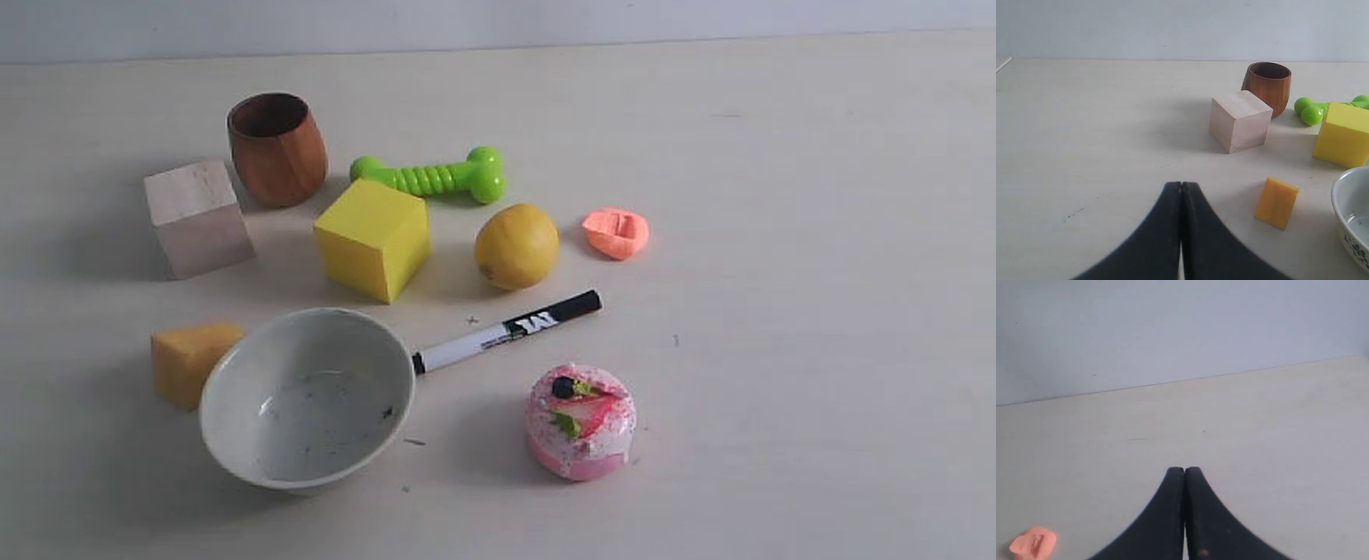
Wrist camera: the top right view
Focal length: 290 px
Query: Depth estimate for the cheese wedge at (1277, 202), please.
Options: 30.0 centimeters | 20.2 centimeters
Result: 30.0 centimeters
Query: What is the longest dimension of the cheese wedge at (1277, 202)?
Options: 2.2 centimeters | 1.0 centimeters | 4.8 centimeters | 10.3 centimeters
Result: 4.8 centimeters
